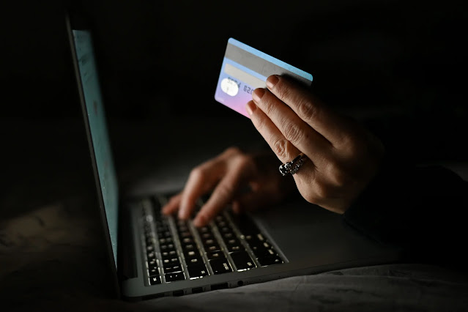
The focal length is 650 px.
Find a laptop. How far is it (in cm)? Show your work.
Pixel: (206, 247)
Edges: (92, 162), (388, 261)
Apparent size = sqrt((388 - 92)^2 + (261 - 162)^2) = 312 px
Actual size: about 26.5 cm
Depth = focal length * actual size / apparent size = 650 * 26.5 / 312 = 55.2 cm
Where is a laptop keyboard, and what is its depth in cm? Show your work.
Pixel: (201, 246)
Edges: (142, 240), (275, 250)
Apparent size = sqrt((275 - 142)^2 + (250 - 240)^2) = 133 px
Actual size: about 11.6 cm
Depth = focal length * actual size / apparent size = 650 * 11.6 / 133 = 56.7 cm
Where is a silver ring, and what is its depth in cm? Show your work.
Pixel: (292, 165)
Edges: (281, 173), (305, 157)
Apparent size = sqrt((305 - 281)^2 + (173 - 157)^2) = 29 px
Actual size: about 2.3 cm
Depth = focal length * actual size / apparent size = 650 * 2.3 / 29 = 51.6 cm
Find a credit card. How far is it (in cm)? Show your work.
Pixel: (249, 75)
Edges: (217, 82), (311, 75)
Apparent size = sqrt((311 - 217)^2 + (82 - 75)^2) = 94 px
Actual size: about 7.8 cm
Depth = focal length * actual size / apparent size = 650 * 7.8 / 94 = 53.9 cm
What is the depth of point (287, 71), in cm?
51.7
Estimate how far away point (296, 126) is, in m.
0.515
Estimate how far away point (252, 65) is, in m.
0.536
